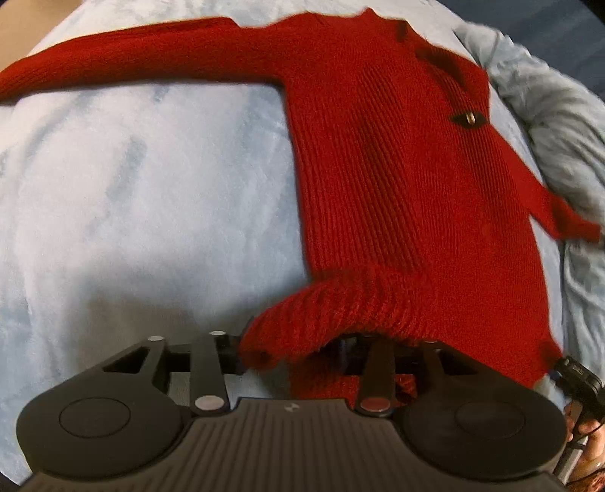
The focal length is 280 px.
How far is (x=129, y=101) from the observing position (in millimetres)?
189

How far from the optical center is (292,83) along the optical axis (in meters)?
0.238

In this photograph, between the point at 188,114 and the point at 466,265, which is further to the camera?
the point at 466,265

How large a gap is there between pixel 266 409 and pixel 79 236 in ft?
0.581

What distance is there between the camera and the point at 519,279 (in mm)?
267

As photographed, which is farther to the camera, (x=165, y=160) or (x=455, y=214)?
(x=455, y=214)

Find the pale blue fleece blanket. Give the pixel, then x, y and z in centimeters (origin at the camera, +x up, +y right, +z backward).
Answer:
(151,208), at (3.1, -10.2, -17.9)

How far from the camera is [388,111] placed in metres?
0.238

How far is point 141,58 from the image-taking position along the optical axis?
17.6 centimetres

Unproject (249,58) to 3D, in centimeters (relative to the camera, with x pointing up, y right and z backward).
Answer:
(18.2, -4.3, -21.6)

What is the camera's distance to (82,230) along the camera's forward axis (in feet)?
0.506

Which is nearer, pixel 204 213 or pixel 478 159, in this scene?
pixel 204 213

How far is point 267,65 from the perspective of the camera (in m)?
0.226

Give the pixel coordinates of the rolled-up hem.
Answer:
[340, 303]

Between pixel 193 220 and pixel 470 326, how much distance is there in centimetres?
26.6

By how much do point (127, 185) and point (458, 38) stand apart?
98.5 centimetres

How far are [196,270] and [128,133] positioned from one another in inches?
5.06

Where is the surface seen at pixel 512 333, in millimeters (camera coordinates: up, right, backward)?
(-94, 253, -244)

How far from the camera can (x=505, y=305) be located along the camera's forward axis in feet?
0.828

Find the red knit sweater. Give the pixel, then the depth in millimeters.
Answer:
(397, 170), 219 millimeters
